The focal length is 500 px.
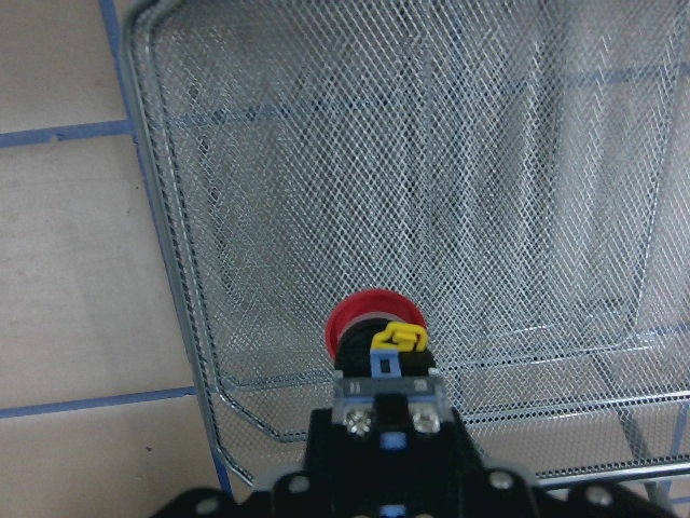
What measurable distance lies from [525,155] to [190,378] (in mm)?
345

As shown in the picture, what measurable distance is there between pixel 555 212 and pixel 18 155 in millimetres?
410

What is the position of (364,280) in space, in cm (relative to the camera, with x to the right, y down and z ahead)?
(1.1, 2.0, 40.5)

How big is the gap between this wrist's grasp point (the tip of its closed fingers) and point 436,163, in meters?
0.257

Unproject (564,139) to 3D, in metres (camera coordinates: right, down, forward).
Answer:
(0.160, -0.087, 0.373)

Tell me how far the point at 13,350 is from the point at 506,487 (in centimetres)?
46.0

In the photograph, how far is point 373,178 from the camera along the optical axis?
1.247ft

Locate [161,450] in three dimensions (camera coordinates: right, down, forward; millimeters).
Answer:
(-185, 190, 485)

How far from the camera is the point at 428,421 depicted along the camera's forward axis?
13.6 centimetres

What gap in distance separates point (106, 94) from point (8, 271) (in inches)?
6.73

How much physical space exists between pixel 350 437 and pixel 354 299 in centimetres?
9.2

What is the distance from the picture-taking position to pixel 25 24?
334 mm

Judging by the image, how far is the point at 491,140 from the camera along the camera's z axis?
37.1 centimetres

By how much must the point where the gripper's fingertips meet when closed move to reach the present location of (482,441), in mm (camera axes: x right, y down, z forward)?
(83, 73, 197)

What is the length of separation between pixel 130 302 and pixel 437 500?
0.360m

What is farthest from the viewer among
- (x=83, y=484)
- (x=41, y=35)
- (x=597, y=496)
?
(x=83, y=484)

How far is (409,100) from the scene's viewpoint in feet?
1.185

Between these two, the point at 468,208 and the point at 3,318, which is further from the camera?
the point at 3,318

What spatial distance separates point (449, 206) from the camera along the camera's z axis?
1.268ft

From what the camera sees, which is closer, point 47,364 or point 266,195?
point 266,195

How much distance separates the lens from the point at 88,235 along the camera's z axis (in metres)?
0.396

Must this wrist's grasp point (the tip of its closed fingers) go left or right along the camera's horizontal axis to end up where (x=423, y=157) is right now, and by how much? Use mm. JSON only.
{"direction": "right", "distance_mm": 43}

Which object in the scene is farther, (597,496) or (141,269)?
(141,269)

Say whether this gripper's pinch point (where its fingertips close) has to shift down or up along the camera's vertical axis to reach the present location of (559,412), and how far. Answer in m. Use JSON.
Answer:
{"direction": "down", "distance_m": 0.051}

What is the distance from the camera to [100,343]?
43.4cm

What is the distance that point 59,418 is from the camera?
462mm

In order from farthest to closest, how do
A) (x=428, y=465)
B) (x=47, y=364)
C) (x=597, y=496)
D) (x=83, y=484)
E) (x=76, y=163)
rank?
(x=83, y=484) > (x=47, y=364) > (x=76, y=163) > (x=428, y=465) > (x=597, y=496)
